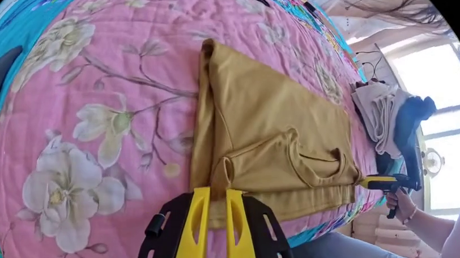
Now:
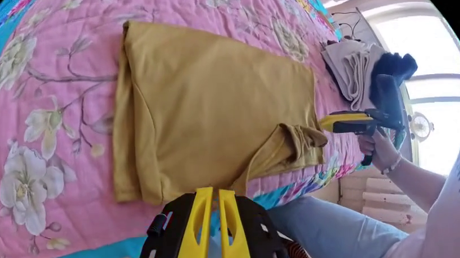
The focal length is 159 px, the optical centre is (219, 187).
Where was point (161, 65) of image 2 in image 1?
[242, 95]
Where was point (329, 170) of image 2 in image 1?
[356, 208]
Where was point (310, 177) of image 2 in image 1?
[342, 215]
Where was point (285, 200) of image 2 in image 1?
[318, 235]
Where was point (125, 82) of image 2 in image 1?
[207, 104]
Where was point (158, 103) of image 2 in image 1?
[239, 134]
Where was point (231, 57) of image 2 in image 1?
[292, 97]
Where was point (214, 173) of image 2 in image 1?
[277, 209]
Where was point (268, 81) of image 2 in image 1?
[318, 123]
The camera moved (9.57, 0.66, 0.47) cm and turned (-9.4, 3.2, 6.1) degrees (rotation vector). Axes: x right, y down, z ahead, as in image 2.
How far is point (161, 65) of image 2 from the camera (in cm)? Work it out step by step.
Same point in image 1: (242, 95)
Lens distortion: too large to triangulate
Depth ~ 19.3 cm
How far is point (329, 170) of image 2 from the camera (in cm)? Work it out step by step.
Same point in image 1: (356, 208)
Lens distortion: too large to triangulate
Depth ~ 50.0 cm
